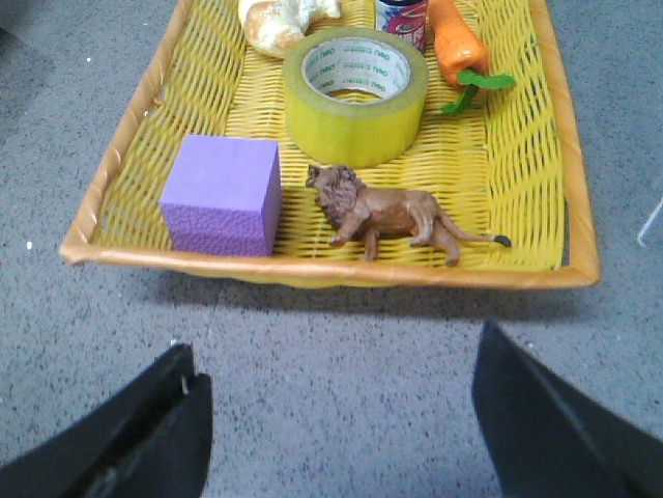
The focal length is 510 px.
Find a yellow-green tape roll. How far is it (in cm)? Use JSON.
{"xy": [353, 134], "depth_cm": 36.3}
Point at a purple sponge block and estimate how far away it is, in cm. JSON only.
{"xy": [220, 202], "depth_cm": 29.2}
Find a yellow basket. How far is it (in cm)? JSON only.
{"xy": [502, 166], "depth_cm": 36.5}
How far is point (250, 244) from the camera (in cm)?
31.0
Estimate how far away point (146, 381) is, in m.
0.095
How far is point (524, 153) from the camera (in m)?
0.350
